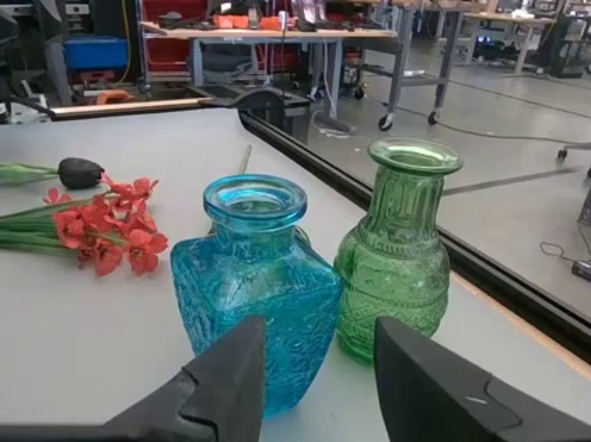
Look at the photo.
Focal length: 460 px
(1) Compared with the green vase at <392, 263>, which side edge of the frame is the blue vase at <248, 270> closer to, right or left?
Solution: Left.
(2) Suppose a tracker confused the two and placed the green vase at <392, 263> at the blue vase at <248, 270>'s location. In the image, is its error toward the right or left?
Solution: Left.
